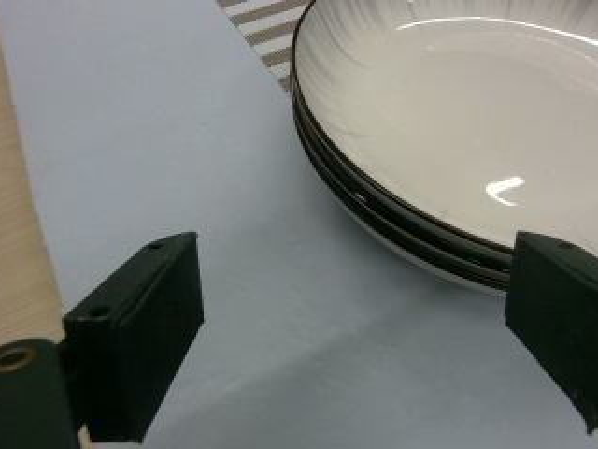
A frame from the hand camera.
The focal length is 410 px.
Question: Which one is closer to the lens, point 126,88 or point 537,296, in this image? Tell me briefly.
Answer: The nearer one is point 537,296.

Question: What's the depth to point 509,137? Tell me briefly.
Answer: It's about 18.2 cm away.

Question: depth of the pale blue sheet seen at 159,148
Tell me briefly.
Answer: It's roughly 19.7 cm from the lens.

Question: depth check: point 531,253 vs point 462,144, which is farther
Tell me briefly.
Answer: My answer is point 462,144.

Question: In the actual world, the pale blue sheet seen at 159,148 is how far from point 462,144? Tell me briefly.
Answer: I get 14.2 cm.

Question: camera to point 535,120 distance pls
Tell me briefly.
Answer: About 18.7 cm.

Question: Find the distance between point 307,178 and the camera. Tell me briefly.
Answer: It's about 18.3 cm away.

